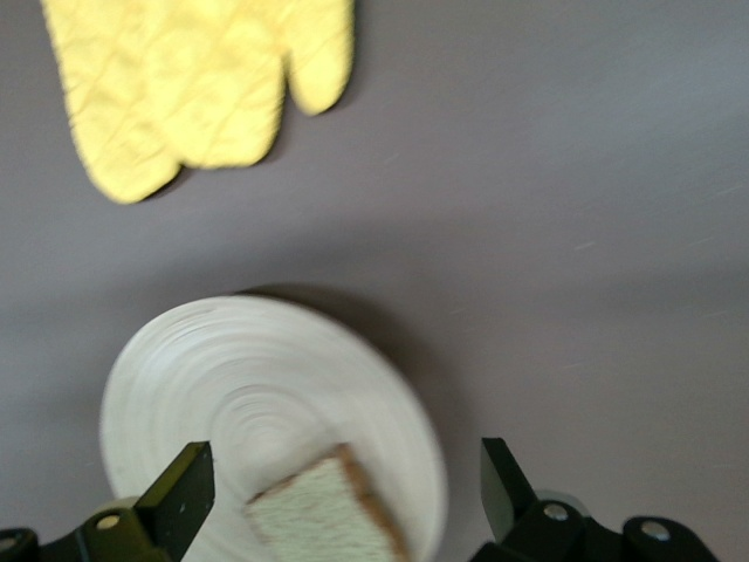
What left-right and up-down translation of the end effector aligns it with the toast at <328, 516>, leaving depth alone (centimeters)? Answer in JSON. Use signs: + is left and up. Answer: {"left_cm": 2.8, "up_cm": -15.4}
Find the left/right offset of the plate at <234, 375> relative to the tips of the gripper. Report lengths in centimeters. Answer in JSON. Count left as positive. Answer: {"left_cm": 10.7}
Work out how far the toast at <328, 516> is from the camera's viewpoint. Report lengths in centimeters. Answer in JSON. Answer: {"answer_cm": 36.8}
